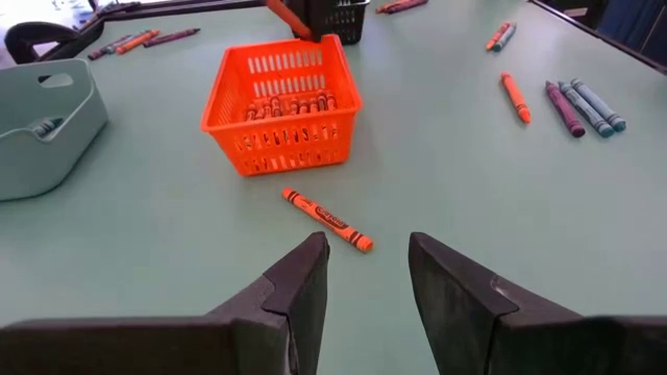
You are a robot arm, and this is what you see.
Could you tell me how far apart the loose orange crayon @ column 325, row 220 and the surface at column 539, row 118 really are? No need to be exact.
29 cm.
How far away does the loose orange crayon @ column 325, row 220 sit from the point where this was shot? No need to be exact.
27 cm.
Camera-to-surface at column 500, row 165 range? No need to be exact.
34 cm.
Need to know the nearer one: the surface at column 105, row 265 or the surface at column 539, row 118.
The surface at column 105, row 265.
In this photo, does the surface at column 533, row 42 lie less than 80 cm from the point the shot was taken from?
Yep.
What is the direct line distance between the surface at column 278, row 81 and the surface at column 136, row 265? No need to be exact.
24 cm.
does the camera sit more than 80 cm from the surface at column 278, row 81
Nope.
